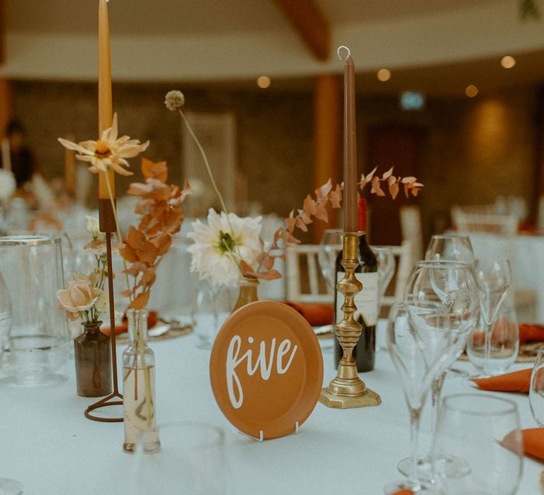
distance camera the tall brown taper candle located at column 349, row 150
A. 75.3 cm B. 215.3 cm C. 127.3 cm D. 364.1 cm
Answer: C
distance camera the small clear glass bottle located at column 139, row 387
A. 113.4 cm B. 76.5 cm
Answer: A
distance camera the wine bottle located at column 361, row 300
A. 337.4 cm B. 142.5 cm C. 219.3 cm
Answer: B
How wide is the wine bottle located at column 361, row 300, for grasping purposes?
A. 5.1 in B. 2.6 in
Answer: B
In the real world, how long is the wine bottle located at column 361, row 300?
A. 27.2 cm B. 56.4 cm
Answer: A
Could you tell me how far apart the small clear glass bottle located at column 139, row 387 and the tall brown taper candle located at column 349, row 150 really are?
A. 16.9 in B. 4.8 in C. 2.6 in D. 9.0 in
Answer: A
